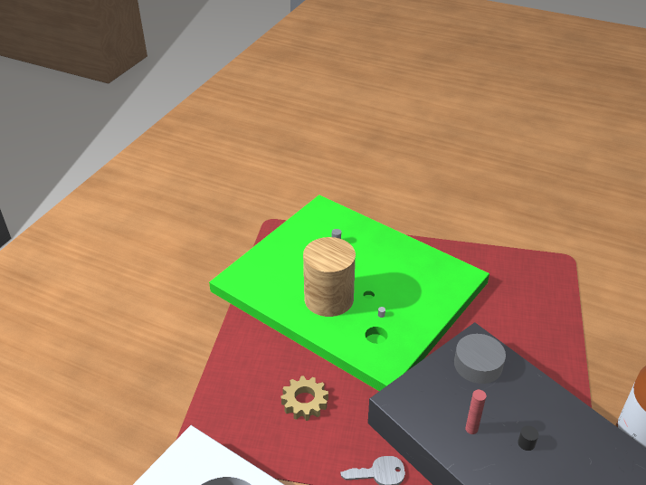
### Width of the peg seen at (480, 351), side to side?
0.036 metres

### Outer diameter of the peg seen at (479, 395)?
0.009 metres

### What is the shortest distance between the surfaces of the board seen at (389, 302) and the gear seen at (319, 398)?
0.024 metres

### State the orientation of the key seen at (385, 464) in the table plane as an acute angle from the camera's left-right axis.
4 degrees

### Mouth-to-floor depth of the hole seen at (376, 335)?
0.009 metres

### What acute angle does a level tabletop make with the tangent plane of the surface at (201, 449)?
0 degrees

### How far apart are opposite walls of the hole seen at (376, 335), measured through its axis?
0.018 metres

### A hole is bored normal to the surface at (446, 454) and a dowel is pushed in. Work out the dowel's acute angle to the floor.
90 degrees

